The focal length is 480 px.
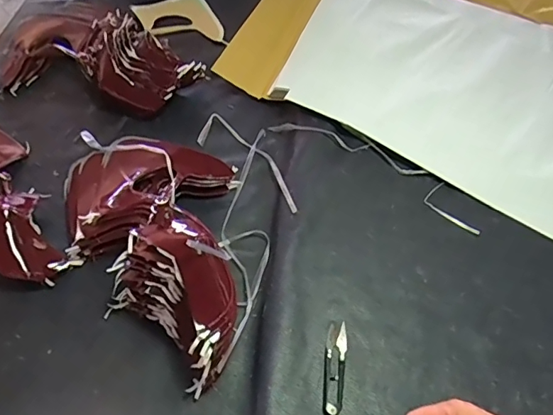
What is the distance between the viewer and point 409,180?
66.6cm

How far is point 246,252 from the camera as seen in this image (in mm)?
623

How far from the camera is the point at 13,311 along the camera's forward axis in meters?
0.570

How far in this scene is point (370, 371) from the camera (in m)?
0.519

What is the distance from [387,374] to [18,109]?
2.201ft

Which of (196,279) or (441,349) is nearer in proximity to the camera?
(196,279)

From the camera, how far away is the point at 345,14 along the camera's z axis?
773mm

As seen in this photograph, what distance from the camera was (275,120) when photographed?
29.07 inches

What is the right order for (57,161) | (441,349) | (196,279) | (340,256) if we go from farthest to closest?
(57,161) > (340,256) > (441,349) > (196,279)

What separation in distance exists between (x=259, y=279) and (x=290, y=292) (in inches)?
2.08

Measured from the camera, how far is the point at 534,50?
828mm

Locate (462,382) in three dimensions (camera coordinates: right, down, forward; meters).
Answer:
(0.200, 0.189, 0.519)

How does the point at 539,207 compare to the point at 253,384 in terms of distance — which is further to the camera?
the point at 539,207

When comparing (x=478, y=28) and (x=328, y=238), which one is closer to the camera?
(x=328, y=238)

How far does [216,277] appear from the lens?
500mm

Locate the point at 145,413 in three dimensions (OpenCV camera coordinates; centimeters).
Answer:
(-13.9, 21.8, 51.1)

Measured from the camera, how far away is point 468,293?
1.905 ft

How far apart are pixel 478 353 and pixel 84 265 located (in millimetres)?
481

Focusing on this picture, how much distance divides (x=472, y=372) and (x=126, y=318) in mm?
397

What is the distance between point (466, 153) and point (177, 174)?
41.5 cm

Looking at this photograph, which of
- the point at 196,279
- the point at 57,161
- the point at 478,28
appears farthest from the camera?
the point at 478,28

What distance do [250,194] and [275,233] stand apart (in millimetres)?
92

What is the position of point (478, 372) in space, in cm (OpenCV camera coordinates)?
(22.3, 18.1, 53.0)
